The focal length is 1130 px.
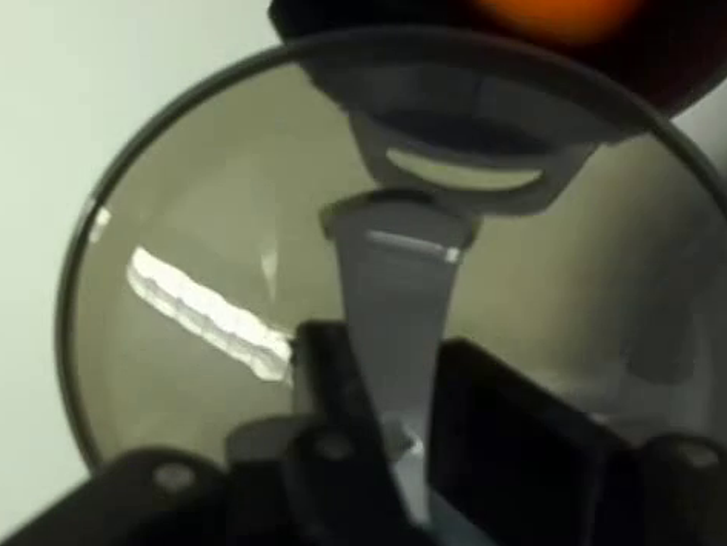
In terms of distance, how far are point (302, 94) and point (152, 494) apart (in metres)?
0.087

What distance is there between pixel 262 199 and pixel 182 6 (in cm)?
16.6

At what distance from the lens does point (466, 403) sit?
15.4 centimetres

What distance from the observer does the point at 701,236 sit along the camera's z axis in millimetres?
191

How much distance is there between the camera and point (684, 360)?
0.640 ft

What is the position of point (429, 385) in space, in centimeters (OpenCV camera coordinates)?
(1.0, 1.7, 18.0)

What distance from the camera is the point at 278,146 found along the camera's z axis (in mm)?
185

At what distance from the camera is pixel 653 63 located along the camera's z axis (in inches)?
10.73

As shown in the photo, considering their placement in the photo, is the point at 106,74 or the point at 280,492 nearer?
the point at 280,492

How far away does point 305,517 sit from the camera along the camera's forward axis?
0.366ft

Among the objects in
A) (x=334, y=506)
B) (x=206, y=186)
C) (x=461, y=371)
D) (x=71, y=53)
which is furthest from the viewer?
(x=71, y=53)

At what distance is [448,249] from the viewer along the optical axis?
184 mm

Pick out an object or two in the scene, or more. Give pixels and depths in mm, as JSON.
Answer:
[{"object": "grey handle", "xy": [400, 297], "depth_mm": 184}, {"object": "black lid", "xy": [194, 206], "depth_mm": 186}]

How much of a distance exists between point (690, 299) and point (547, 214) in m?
0.027

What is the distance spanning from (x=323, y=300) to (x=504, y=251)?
3.0cm

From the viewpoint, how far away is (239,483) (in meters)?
0.129

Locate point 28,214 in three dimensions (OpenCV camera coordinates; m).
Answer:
(-0.111, -0.019, 0.363)

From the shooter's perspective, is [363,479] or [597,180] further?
[597,180]
